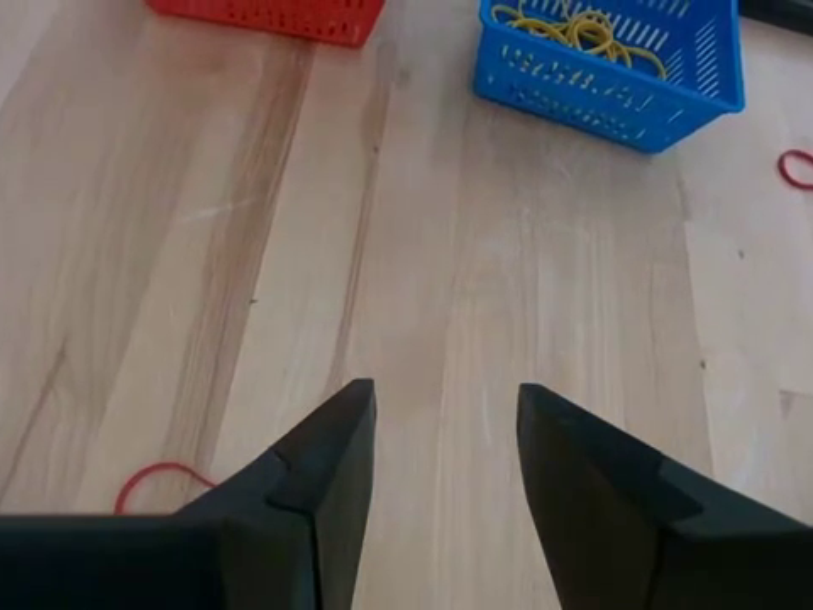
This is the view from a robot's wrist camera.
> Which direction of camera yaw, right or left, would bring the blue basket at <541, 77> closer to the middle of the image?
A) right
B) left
A
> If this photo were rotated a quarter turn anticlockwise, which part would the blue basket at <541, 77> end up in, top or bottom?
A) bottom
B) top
B
